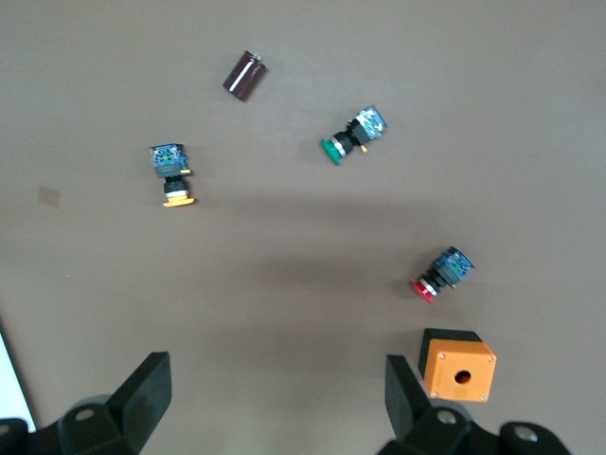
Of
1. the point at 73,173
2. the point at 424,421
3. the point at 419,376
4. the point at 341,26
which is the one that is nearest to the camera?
the point at 424,421

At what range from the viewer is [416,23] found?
17.28 inches

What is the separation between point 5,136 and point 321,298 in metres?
0.482

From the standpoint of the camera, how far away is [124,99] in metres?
0.471

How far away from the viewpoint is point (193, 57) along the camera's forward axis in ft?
1.496

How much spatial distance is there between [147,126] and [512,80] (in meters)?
0.468

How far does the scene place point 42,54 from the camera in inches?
18.13

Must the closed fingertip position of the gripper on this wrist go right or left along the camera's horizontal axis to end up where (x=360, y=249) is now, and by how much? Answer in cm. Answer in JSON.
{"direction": "right", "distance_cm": 8.7}

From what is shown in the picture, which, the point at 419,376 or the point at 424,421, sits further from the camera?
the point at 419,376

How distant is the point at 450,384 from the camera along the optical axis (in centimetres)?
48.6

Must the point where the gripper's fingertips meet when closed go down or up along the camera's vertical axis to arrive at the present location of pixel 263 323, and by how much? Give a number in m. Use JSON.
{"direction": "down", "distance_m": 0.080}

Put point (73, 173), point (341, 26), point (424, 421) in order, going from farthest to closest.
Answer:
point (73, 173) > point (341, 26) > point (424, 421)

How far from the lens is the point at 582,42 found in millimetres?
438

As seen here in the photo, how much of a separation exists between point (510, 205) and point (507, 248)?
61 millimetres

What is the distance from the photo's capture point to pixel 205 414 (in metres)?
0.581

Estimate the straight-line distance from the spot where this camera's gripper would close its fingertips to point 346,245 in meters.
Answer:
0.352

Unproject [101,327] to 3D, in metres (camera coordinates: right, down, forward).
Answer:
(-0.309, 0.149, 0.551)

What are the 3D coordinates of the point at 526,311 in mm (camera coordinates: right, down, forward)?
(318, 118, 522)

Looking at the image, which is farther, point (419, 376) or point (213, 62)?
point (419, 376)

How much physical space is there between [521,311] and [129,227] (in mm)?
571

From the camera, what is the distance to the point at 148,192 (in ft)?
1.640

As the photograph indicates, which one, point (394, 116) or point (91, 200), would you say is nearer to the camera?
point (394, 116)

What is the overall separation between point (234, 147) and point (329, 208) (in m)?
0.150

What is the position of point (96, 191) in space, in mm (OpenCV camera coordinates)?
(-289, -51, 502)

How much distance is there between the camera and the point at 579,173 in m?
0.475

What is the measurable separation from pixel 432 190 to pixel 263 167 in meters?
0.226

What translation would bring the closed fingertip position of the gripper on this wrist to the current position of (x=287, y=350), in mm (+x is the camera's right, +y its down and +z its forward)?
(-16, 122, 386)
